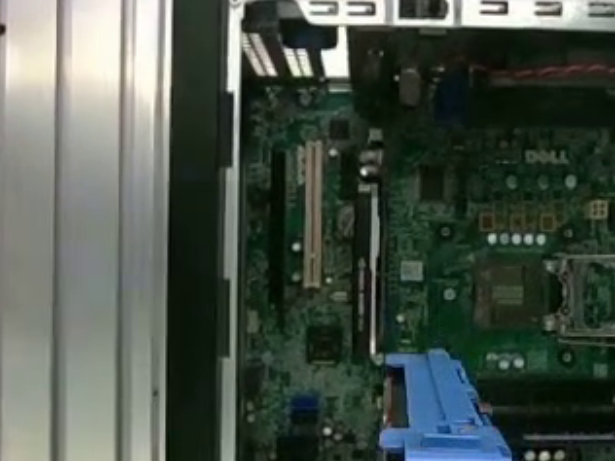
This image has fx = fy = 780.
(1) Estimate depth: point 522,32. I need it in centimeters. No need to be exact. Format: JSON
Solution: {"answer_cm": 31}
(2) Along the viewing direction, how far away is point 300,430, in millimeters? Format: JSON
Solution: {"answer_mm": 457}
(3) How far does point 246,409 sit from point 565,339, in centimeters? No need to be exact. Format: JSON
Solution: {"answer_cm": 19}
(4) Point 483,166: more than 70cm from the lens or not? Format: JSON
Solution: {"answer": false}
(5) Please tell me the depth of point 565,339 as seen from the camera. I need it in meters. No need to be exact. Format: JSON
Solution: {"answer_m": 0.45}
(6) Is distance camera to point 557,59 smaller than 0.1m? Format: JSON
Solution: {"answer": false}
